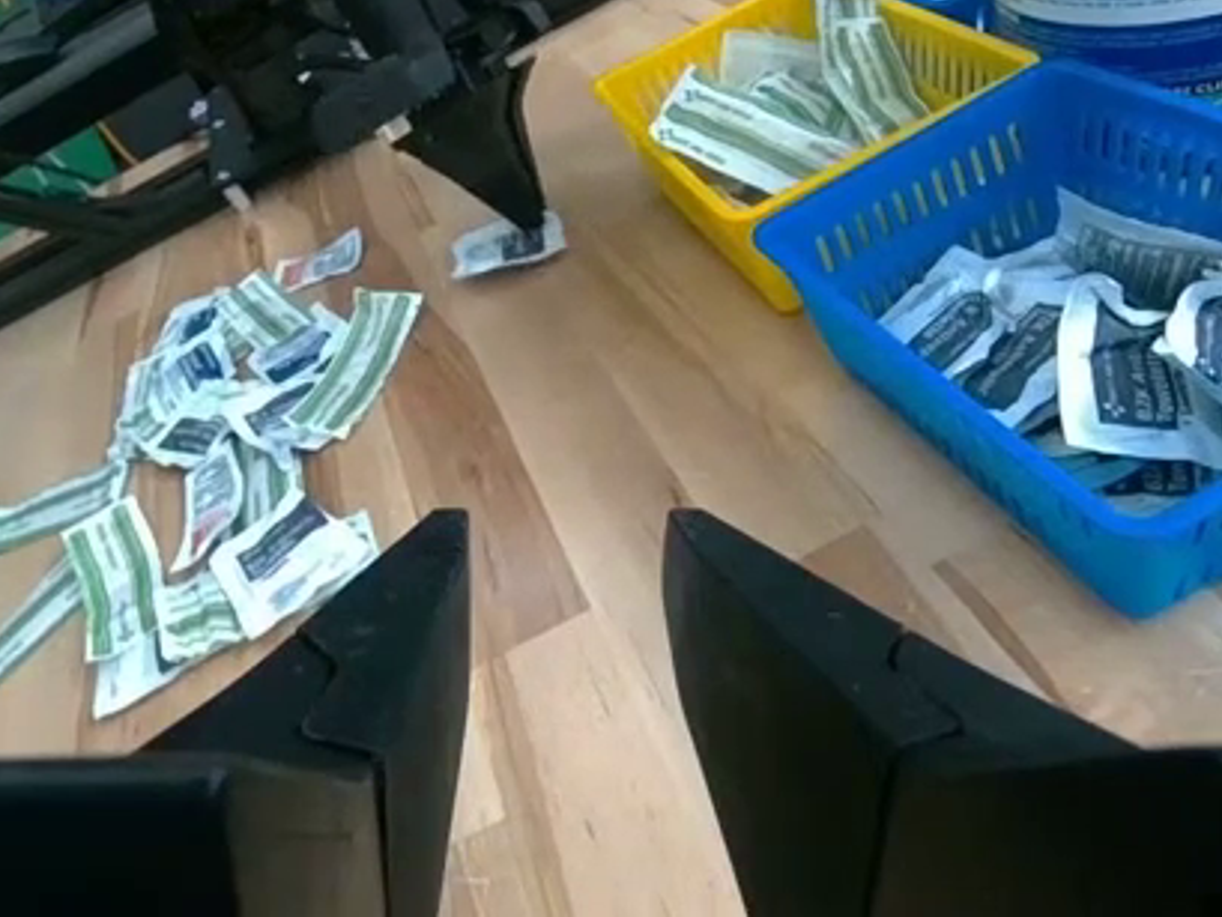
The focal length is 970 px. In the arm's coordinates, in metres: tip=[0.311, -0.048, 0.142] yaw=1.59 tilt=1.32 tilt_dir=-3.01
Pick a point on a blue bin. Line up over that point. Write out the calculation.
Blue bin: pixel (1163, 156)
Where the gripper would land: below the picture
Offset right in the picture: about 0.152 m
Offset up in the picture: about 0.178 m
Picture right, in the arm's axes = (cos(yaw), sin(yaw)) = (cos(1.59), sin(1.59)) = (-0.019, 1.000)
Picture up, in the arm's axes = (-sin(yaw), cos(yaw)) = (-1.000, -0.019)
Move = offset right * picture right + offset up * picture up = 0.152 * (-0.019, 1.000) + 0.178 * (-1.000, -0.019) = (-0.181, 0.149) m
New position = tip + move = (0.311, -0.048) + (-0.181, 0.149) = (0.130, 0.101) m
Length of the move = sqrt((-0.181)^2 + 0.149^2) = 0.234 m
Lined up already (within 0.02 m)? 0.234 >= 0.02, so no
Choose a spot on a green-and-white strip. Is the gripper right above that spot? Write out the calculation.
Green-and-white strip: pixel (55, 601)
Where the gripper would land: below the picture
Offset right in the picture: about -0.273 m
Offset up in the picture: about 0.193 m
Picture right, in the arm's axes = (cos(yaw), sin(yaw)) = (cos(1.59), sin(1.59)) = (-0.019, 1.000)
Picture up, in the arm's axes = (-sin(yaw), cos(yaw)) = (-1.000, -0.019)
Move = offset right * picture right + offset up * picture up = -0.273 * (-0.019, 1.000) + 0.193 * (-1.000, -0.019) = (-0.188, -0.277) m
New position = tip + move = (0.311, -0.048) + (-0.188, -0.277) = (0.123, -0.325) m
Length of the move = sqrt((-0.188)^2 + (-0.277)^2) = 0.335 m
Lined up (within 0.02 m)? 0.335 >= 0.02, so no
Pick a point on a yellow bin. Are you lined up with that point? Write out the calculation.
Yellow bin: pixel (963, 61)
Where the gripper would land: below the picture
Offset right in the picture: about 0.131 m
Offset up in the picture: about 0.263 m
Picture right, in the arm's axes = (cos(yaw), sin(yaw)) = (cos(1.59), sin(1.59)) = (-0.019, 1.000)
Picture up, in the arm's axes = (-sin(yaw), cos(yaw)) = (-1.000, -0.019)
Move = offset right * picture right + offset up * picture up = 0.131 * (-0.019, 1.000) + 0.263 * (-1.000, -0.019) = (-0.265, 0.126) m
New position = tip + move = (0.311, -0.048) + (-0.265, 0.126) = (0.046, 0.078) m
Length of the move = sqrt((-0.265)^2 + 0.126^2) = 0.293 m
Lined up (within 0.02 m)? 0.293 >= 0.02, so no
